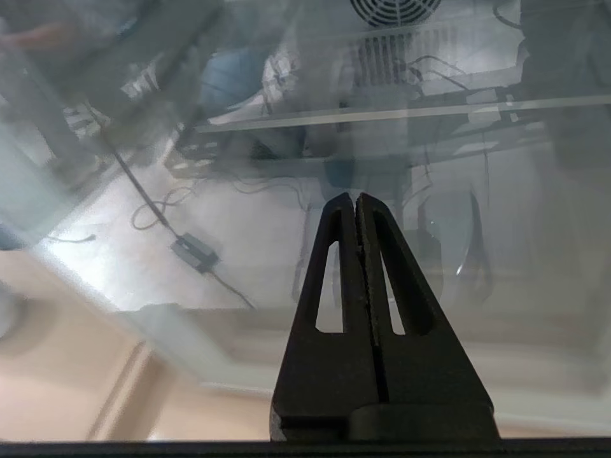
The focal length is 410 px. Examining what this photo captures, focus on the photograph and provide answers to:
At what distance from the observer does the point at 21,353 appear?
498mm

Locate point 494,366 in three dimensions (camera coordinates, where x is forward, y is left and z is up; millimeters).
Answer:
(331, -154, -112)

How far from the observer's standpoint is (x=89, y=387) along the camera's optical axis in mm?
441

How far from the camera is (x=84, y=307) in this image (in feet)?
1.704

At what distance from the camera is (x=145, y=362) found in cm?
42.0

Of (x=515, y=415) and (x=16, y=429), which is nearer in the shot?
(x=515, y=415)

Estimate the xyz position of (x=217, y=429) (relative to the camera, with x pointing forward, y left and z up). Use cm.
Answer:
(37.9, 8.0, -18.2)

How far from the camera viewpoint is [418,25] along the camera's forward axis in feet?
1.181

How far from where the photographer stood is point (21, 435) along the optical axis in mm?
426

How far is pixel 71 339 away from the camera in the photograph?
1.615 ft

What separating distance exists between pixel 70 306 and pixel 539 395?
0.521 meters

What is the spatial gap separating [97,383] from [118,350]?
37mm

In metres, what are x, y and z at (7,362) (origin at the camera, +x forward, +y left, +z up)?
(0.495, 0.348, -0.157)

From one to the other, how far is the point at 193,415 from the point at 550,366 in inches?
12.37

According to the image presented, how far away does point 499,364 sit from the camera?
0.331m

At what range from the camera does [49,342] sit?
19.63 inches

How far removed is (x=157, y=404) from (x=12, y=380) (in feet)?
0.645

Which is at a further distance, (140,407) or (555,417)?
(140,407)

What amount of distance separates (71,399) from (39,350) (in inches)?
3.70

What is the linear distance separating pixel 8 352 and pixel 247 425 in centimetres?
33.1
